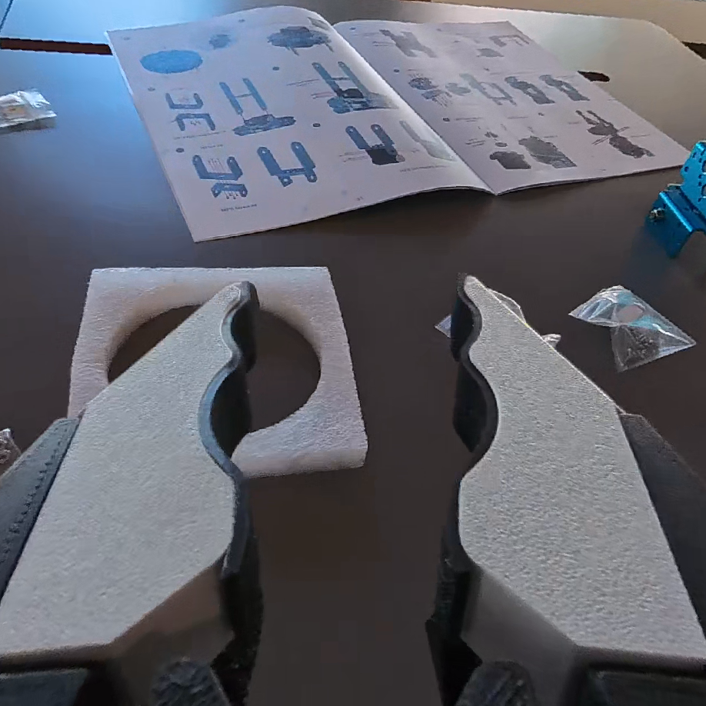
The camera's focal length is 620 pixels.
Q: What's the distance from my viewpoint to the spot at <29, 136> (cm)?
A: Roughly 39.0 cm.
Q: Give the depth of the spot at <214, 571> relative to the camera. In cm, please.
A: It's 7.1 cm away.
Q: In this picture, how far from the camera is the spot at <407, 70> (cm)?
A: Roughly 53.1 cm.
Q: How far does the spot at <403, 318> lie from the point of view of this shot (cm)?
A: Looks like 32.6 cm.
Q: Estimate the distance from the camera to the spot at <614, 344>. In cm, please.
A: About 33.0 cm from the camera.
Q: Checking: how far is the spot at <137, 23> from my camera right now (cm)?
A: About 52.7 cm.
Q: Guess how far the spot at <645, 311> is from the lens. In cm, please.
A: 33.7 cm.
